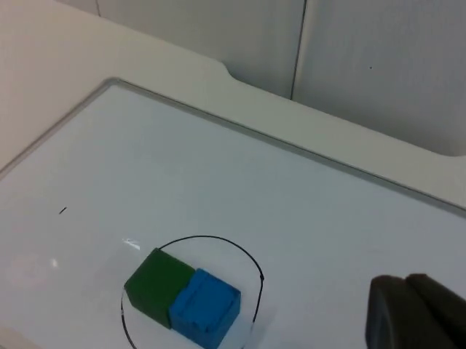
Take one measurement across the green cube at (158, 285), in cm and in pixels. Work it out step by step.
Actual span ≈ 6.2 cm
Endpoints: (144, 312), (173, 258)
Apparent span = √((173 − 144)² + (312 − 258)²) = 61 px
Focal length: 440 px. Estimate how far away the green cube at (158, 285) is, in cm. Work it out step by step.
Distance from the camera = focal length × actual span / apparent span = 440 × 6.2 / 61 = 44.7 cm
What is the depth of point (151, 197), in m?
0.556
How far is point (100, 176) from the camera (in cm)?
57.7
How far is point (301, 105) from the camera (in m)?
0.674
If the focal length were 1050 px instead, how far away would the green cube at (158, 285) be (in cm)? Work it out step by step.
Distance from the camera = focal length × actual span / apparent span = 1050 × 6.2 / 61 = 106.7 cm
